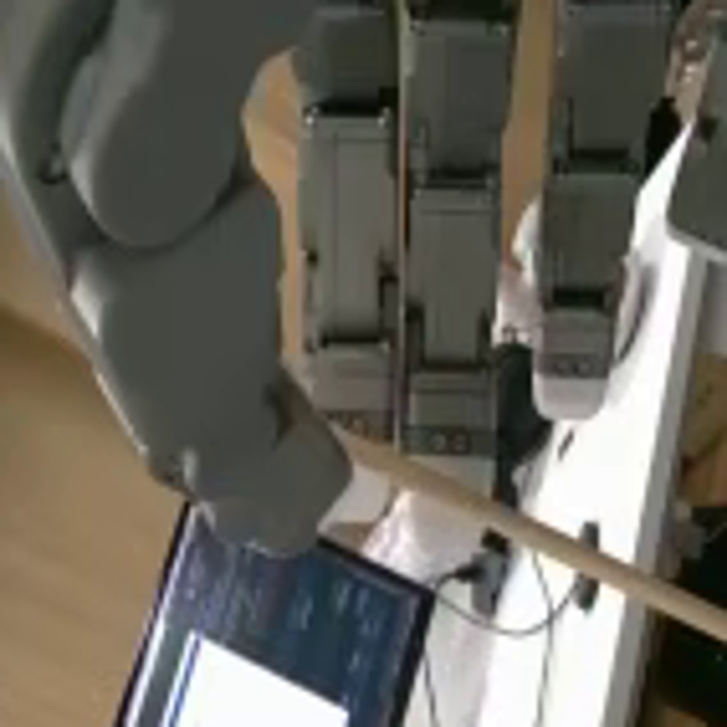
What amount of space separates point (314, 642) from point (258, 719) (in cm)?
9.5

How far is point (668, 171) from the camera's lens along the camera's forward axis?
70.5cm

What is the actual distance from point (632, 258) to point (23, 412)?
2.444 meters

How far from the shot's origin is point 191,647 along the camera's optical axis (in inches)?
33.82

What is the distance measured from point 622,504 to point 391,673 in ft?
1.198

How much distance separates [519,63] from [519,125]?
0.221 m

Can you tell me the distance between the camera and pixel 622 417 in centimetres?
63.0

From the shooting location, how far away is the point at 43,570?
2.506m

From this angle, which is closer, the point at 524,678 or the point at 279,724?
the point at 524,678

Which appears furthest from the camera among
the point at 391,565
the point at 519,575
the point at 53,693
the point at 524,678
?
the point at 53,693

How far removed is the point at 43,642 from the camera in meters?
2.453

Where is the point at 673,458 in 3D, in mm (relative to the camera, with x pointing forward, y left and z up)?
(547, -251, -58)

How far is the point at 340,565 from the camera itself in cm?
85.8

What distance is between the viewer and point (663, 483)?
0.539 m

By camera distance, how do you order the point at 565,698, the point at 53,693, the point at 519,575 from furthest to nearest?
the point at 53,693
the point at 519,575
the point at 565,698

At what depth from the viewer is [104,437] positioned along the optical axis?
2.632 meters

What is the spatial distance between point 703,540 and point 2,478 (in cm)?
239.8

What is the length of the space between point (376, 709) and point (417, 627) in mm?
87

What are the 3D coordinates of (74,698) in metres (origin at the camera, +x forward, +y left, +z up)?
(2.425, 0.982, -0.864)

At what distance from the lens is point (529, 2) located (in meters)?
3.071

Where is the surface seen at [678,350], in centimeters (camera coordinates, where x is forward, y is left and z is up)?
(56.8, -26.4, 0.8)

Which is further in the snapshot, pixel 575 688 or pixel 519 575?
pixel 519 575

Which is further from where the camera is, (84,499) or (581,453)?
(84,499)
